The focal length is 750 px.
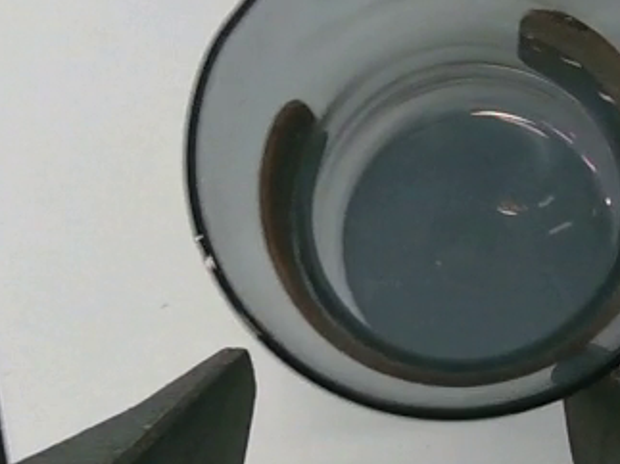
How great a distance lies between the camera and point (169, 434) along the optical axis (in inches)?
4.06

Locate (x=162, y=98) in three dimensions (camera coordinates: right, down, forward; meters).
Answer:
(-0.047, -0.043, 0.253)

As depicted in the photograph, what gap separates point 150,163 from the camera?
0.252 meters

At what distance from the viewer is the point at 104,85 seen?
25.9 cm

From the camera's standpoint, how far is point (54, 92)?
10.36 inches

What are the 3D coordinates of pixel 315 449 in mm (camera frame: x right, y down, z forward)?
(2, 66, 227)

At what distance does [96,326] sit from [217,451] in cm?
13.5

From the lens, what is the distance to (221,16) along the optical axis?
0.252 meters

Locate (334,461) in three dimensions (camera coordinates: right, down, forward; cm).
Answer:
(0.8, 7.0, 22.5)

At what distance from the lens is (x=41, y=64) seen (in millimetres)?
266

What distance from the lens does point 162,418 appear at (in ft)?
0.352

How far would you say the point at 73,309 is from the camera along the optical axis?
0.828ft

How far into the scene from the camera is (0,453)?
0.255 m
